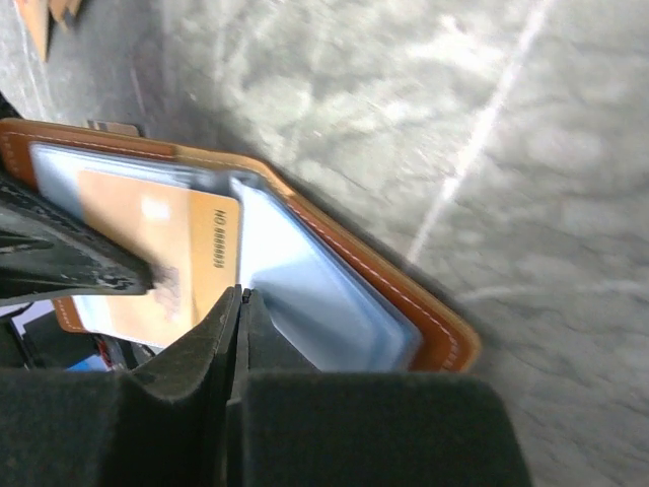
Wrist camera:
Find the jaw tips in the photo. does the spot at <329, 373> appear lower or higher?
lower
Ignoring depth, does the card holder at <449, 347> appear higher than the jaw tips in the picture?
no
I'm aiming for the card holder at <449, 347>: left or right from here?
right
